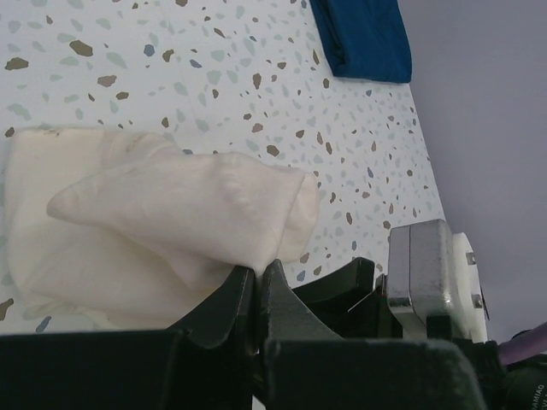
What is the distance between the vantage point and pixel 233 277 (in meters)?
0.114

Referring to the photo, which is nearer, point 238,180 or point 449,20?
point 238,180

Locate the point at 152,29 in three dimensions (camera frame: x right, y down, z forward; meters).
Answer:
(-0.150, -0.212, 0.392)

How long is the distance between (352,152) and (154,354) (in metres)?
0.571

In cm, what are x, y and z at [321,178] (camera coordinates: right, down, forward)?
(6.7, -4.7, 52.5)

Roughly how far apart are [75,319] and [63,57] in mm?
261

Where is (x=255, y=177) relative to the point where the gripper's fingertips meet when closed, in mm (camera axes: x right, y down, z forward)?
(-4, -41, 28)

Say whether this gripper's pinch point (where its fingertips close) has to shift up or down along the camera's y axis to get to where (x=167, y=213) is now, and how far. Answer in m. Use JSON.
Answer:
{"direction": "up", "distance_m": 0.022}

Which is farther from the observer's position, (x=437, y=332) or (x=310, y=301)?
(x=310, y=301)

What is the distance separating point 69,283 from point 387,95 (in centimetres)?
61.6

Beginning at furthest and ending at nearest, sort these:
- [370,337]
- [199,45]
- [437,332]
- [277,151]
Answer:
[277,151] → [199,45] → [437,332] → [370,337]

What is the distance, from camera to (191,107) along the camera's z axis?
0.410m

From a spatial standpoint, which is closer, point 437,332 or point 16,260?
point 437,332

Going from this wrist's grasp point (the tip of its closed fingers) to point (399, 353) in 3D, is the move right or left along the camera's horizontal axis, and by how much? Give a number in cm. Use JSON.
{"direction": "right", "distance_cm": 2.0}

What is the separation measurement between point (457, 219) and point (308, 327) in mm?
791

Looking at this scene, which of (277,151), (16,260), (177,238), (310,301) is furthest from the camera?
(277,151)

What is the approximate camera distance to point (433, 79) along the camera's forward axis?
71.4 centimetres

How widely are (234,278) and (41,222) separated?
274 millimetres

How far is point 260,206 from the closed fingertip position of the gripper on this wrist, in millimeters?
28

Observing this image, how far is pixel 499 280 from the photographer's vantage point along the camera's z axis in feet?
2.392

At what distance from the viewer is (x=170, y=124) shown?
0.392m

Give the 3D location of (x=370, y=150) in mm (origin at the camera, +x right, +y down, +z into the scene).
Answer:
(166, -103, 603)

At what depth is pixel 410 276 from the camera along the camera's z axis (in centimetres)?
12.6

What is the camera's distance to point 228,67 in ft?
1.470

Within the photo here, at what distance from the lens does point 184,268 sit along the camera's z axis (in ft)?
0.547

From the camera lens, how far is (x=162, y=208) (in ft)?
0.526
